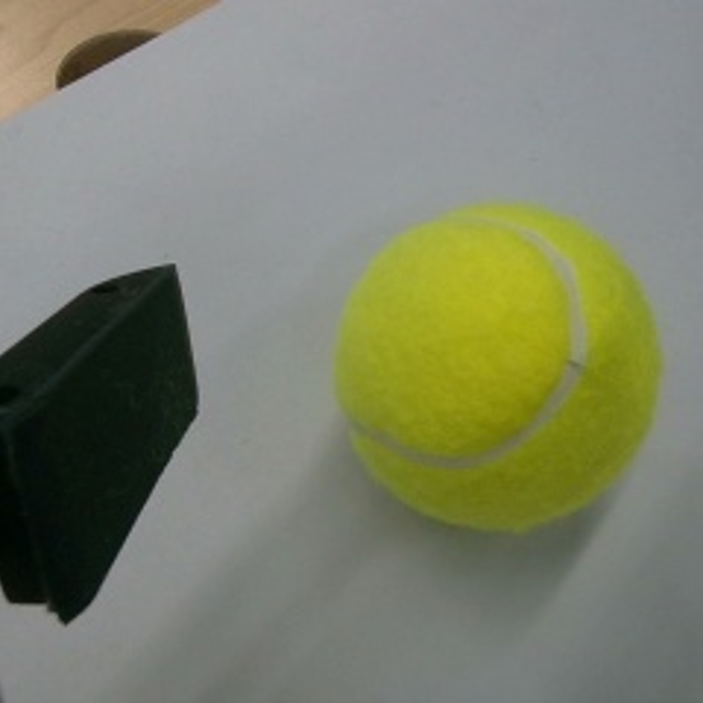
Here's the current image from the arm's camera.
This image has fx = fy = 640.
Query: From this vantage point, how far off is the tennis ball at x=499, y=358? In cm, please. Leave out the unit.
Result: 10.2
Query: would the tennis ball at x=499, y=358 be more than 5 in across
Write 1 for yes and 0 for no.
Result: 0
